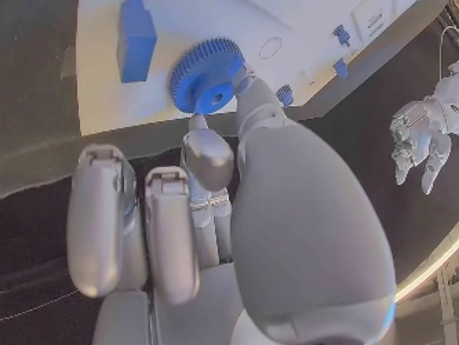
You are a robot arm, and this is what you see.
Side to side, the width of the toothed wheel is about 5.7 cm.
From the viewpoint of this photo, the toothed wheel is 11.8 cm away.
